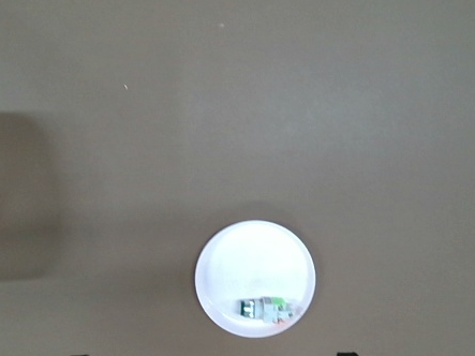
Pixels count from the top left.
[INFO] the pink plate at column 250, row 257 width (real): 18.4 centimeters
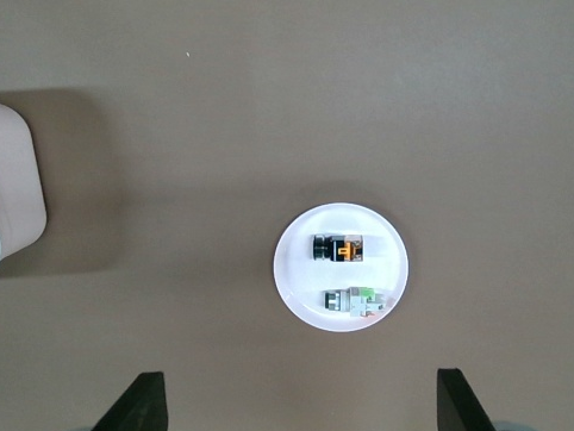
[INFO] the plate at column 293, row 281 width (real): 18.6 centimeters
